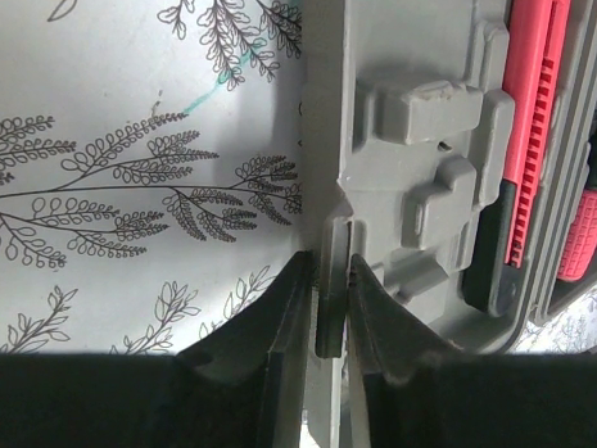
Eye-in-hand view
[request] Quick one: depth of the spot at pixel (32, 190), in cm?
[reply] 10.7 centimetres
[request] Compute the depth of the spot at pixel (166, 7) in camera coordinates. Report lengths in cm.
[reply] 10.6 centimetres
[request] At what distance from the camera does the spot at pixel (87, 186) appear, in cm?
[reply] 11.3 centimetres
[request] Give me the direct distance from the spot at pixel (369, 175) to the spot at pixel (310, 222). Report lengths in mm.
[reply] 24 millimetres
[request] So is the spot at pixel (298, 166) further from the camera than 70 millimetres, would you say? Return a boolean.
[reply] true
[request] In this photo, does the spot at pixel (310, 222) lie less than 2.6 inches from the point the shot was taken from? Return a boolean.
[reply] false
